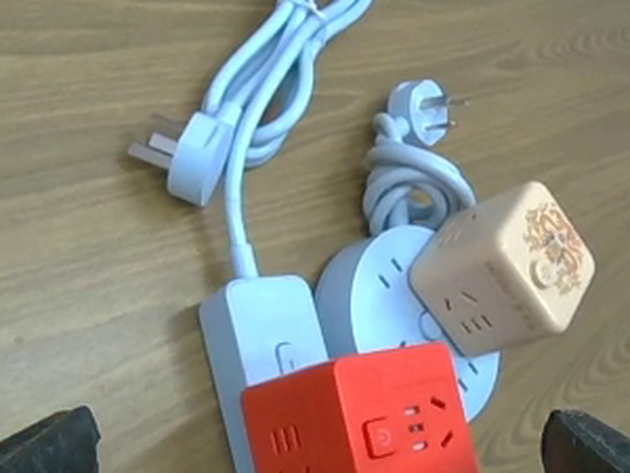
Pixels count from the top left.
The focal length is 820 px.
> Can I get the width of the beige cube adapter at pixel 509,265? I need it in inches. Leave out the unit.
3.0
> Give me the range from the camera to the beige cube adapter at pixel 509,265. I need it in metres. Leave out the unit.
0.350
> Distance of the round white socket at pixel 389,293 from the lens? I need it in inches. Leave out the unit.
14.9
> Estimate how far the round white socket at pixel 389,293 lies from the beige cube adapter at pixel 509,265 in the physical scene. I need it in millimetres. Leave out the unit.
59
